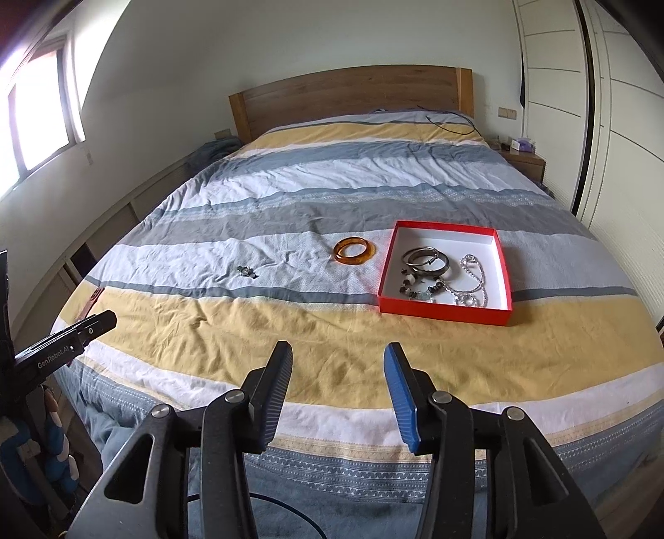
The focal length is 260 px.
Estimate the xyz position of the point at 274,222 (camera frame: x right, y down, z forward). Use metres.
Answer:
(-0.163, -0.154, 0.630)

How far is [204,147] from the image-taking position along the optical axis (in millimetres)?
1736

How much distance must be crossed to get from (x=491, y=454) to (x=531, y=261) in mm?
479

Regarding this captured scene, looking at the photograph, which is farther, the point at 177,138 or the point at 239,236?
the point at 177,138

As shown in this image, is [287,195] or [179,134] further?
[179,134]

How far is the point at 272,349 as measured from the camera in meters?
0.35

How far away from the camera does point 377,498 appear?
0.643 ft

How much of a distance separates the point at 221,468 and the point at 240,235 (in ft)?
2.09

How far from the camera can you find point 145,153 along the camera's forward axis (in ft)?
4.17

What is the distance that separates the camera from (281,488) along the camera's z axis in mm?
208

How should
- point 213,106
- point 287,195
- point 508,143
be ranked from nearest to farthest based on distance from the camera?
point 287,195
point 508,143
point 213,106

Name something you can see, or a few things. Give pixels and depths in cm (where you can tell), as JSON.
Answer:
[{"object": "nightstand", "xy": [523, 160], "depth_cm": 125.7}, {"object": "amber bangle", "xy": [354, 251]}, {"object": "wooden headboard", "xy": [353, 95], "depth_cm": 146.6}]

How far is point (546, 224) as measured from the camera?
0.47 m

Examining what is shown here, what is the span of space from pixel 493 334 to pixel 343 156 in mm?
965

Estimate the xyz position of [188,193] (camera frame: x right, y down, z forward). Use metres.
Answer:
(-0.712, -0.427, 1.020)

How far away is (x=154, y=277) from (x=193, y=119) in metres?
1.99

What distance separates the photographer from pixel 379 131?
1277 mm

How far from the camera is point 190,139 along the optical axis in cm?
169.2
